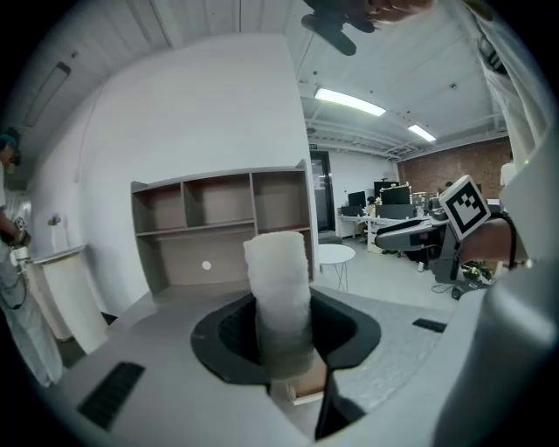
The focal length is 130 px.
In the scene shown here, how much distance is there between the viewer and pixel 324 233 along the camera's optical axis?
3806 millimetres

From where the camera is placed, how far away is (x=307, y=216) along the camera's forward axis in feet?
2.112

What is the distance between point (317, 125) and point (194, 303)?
10.589 feet

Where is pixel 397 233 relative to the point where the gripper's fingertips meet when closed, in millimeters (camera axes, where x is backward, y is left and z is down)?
(-66, -186, -35)

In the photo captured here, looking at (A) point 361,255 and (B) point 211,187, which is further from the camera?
(A) point 361,255

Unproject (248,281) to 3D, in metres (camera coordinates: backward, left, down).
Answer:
(-0.684, 0.178, 0.330)

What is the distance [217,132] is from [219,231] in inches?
22.21

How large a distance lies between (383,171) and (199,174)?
18.587 ft

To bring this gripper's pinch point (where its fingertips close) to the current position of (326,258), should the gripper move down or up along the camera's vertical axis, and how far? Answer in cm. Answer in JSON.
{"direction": "down", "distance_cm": 25.6}

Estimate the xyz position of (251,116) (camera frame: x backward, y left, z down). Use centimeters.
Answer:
(-64.8, 17.4, -62.6)

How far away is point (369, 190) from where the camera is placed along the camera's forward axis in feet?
13.012

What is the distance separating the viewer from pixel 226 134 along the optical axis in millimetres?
633

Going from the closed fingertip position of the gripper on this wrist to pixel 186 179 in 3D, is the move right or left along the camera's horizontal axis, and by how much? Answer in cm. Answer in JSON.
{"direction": "left", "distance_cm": 42.4}

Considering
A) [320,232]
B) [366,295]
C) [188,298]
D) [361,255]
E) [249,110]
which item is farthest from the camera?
[320,232]

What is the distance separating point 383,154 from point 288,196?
4.869 m

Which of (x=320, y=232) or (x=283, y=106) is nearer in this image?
(x=283, y=106)

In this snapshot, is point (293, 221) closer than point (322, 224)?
Yes

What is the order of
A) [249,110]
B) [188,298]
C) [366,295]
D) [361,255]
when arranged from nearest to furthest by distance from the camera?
[188,298] → [249,110] → [366,295] → [361,255]

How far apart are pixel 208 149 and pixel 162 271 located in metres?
0.758

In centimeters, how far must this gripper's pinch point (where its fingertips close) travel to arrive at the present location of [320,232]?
388.2

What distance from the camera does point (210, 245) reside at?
2.168ft

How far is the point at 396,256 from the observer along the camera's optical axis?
2058mm

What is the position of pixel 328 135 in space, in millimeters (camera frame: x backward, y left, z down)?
(-3055, -1292, -2324)

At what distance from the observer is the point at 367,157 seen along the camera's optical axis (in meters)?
3.861

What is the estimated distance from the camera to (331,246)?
1.341 meters

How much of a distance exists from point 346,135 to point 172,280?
170.29 inches

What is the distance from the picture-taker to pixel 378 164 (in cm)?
395.9
